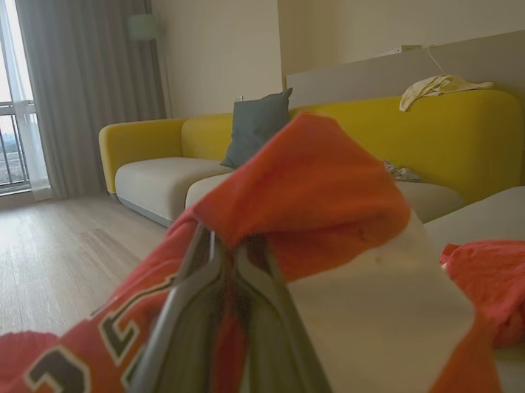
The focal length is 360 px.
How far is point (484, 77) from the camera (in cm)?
138.7
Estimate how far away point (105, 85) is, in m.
3.442
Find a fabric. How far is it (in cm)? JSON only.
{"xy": [92, 68], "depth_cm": 335.1}
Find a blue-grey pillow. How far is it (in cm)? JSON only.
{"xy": [260, 116], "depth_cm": 196.3}
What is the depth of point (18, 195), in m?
3.142
